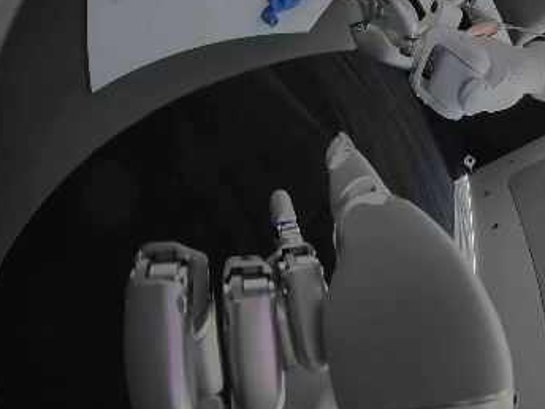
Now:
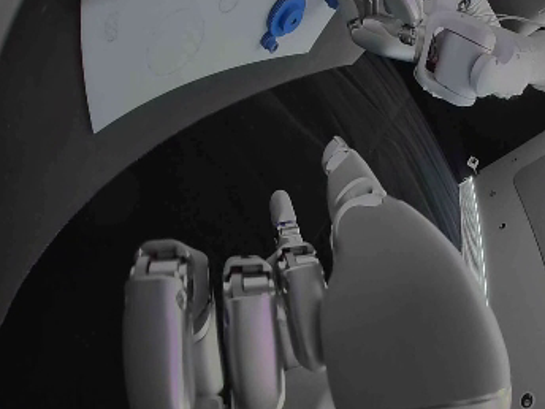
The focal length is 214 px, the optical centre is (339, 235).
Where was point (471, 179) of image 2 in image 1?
[466, 178]
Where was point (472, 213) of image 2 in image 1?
[466, 211]
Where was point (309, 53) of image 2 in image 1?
[309, 32]
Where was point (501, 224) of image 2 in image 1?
[494, 224]
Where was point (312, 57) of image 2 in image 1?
[312, 38]
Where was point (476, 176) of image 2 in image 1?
[471, 175]
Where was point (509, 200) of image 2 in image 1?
[503, 201]
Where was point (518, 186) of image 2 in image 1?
[513, 188]
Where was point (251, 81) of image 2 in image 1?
[250, 56]
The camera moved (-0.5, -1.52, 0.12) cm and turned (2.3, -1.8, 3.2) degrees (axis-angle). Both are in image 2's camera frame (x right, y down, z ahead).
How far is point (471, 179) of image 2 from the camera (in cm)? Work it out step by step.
Match in image 1: (466, 178)
Lens distortion: too large to triangulate
Depth by eye ≈ 253.4 cm
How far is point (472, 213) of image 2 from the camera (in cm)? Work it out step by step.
Match in image 1: (466, 211)
Lens distortion: too large to triangulate
Depth by eye ≈ 217.5 cm
